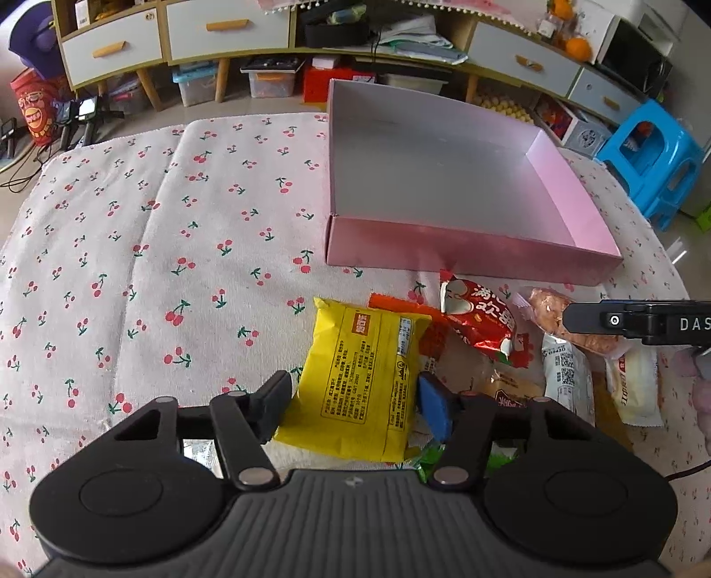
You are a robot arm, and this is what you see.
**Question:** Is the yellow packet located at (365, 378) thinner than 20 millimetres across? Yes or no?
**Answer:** No

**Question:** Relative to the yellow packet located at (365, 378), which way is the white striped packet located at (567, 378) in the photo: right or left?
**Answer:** Right

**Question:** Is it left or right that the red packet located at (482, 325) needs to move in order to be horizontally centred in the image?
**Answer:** Left

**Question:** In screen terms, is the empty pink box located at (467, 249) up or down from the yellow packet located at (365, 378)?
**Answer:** Up

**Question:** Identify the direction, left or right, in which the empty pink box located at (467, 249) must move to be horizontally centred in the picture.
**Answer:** Left

